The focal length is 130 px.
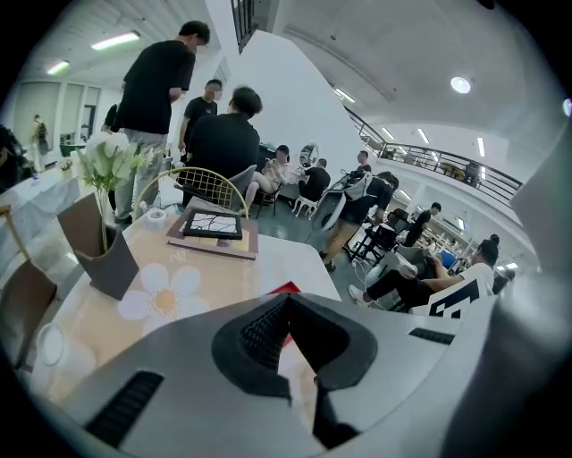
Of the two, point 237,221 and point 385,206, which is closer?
point 237,221

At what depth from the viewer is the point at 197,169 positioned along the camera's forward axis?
60.0 centimetres

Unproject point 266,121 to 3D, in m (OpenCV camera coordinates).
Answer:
(-0.406, -2.153, 2.289)

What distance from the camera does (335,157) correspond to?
306.6 centimetres

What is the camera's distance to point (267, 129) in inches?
93.58

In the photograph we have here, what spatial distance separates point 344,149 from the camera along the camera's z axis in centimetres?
301.7

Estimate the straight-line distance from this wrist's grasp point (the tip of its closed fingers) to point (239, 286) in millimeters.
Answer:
209

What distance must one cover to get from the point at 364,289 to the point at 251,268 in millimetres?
1704

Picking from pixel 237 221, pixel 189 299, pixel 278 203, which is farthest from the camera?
pixel 278 203

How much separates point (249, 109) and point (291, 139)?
2278mm

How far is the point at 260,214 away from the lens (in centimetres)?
216.5

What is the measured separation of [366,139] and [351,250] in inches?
186.13

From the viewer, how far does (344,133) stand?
9.180 ft

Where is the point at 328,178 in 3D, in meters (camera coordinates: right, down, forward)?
(0.790, -0.939, 2.418)

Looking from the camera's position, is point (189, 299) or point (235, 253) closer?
point (189, 299)

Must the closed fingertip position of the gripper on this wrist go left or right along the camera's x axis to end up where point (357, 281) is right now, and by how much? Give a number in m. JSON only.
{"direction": "right", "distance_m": 0.902}

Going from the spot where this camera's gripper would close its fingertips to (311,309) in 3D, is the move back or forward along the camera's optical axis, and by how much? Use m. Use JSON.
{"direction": "back", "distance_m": 0.031}

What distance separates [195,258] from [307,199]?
248.1cm

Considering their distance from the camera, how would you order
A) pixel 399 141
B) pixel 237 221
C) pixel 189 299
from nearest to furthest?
1. pixel 189 299
2. pixel 237 221
3. pixel 399 141

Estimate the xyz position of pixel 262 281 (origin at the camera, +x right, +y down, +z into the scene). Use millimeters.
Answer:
(-58, 128, 305)

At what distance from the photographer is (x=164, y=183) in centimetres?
48.3

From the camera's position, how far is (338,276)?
4.968ft

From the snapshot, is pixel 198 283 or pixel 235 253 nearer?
pixel 198 283

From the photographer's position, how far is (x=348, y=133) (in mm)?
2818

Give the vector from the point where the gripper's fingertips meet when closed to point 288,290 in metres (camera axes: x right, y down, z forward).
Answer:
(-0.005, 0.095, 0.193)

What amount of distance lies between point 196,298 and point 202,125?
85.1 cm

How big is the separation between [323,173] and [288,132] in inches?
47.45
